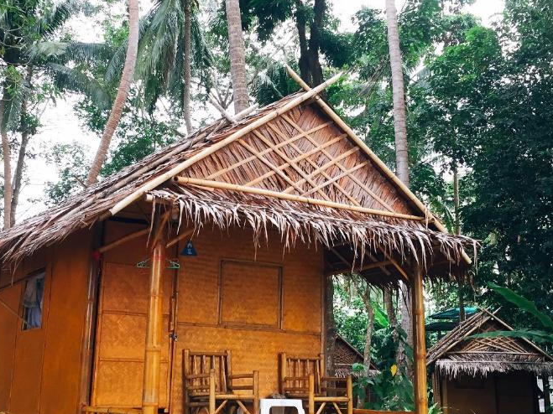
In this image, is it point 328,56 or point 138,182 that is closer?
point 138,182

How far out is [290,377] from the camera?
7320 mm

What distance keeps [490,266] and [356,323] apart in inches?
452

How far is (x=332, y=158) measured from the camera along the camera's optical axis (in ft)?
23.1

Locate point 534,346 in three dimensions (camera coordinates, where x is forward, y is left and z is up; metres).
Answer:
(13.20, -4.85, -2.64)

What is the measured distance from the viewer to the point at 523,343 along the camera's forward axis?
1331 cm

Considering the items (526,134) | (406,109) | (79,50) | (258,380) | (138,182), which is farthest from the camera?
(79,50)

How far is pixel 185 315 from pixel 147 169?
1558mm

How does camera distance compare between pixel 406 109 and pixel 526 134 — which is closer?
pixel 526 134

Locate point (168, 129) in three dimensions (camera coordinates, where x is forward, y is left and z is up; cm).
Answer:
(1944, 312, 223)

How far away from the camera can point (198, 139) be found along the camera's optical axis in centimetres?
678

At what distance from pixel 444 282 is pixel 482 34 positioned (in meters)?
7.36

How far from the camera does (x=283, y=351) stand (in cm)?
750

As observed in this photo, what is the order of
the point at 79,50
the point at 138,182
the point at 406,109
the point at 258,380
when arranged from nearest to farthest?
the point at 138,182 < the point at 258,380 < the point at 406,109 < the point at 79,50

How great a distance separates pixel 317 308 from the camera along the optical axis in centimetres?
792

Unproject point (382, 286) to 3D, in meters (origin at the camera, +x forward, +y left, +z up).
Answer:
(8.14, -1.24, -0.94)

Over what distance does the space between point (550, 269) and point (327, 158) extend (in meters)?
6.54

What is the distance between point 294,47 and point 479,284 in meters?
10.3

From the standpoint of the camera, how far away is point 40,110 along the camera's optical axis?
17.3 m

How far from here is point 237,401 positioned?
651cm

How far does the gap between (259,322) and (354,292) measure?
1661 cm

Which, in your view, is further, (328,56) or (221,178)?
(328,56)

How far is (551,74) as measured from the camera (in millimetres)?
12359
